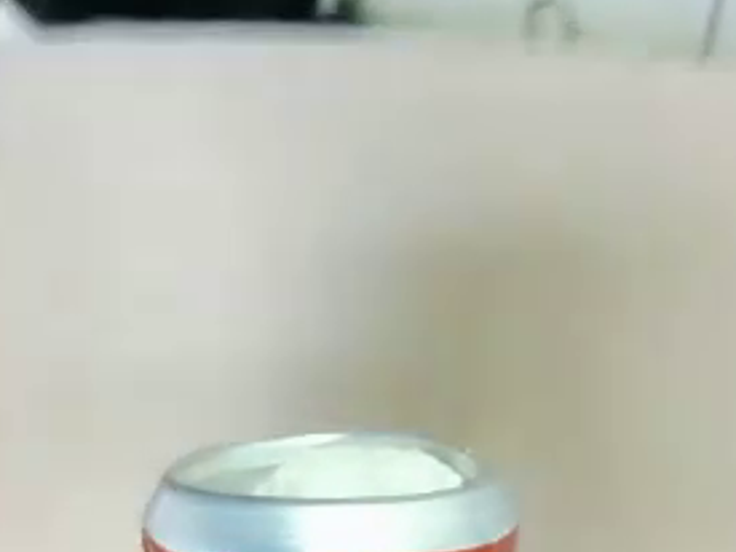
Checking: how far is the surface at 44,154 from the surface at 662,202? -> The actual distance between the surface at 44,154 and the surface at 662,202 is close to 159 mm.
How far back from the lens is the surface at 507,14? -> In this image, the depth of the surface at 507,14 is roughly 1080 mm.
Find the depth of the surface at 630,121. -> The image puts the surface at 630,121 at a depth of 238 mm.
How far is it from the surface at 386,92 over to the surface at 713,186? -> The distance from the surface at 386,92 to the surface at 713,186 is 85 mm.
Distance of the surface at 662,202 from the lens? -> The surface at 662,202 has a depth from the camera of 240 mm.
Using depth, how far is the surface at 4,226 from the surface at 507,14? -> The distance separating the surface at 4,226 and the surface at 507,14 is roughly 911 mm.
